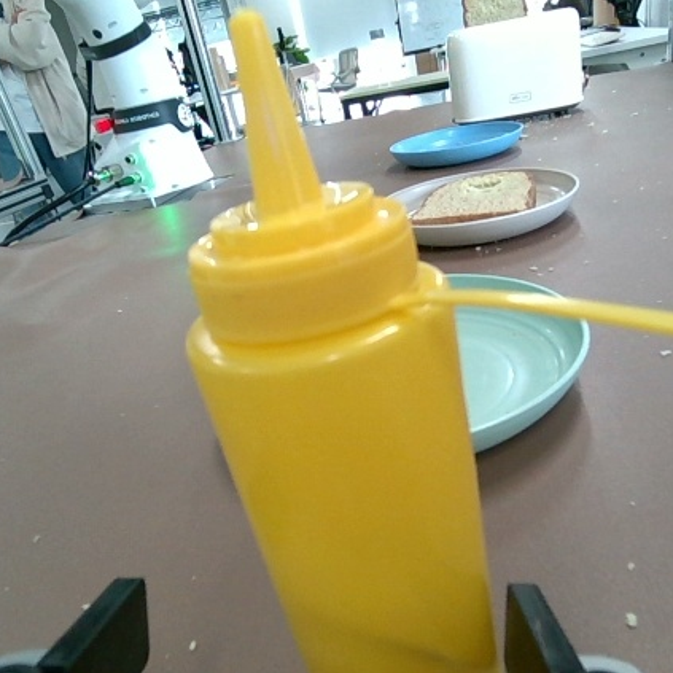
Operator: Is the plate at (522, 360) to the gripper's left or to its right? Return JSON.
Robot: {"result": "right"}
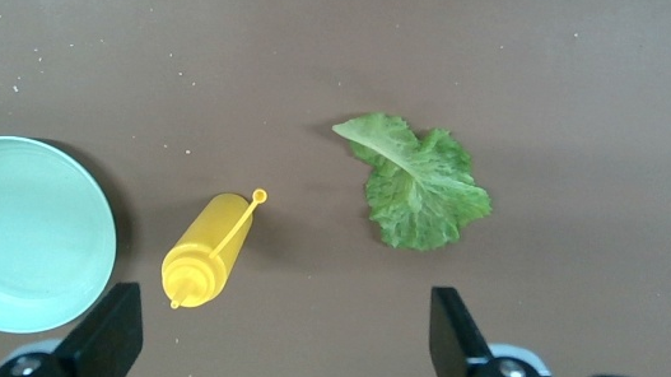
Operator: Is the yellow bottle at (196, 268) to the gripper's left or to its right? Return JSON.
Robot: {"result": "left"}
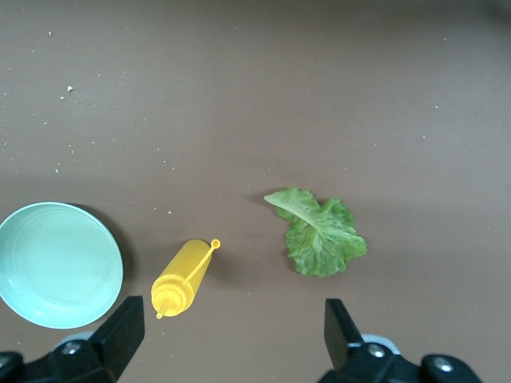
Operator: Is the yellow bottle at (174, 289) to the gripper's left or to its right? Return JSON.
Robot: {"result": "left"}
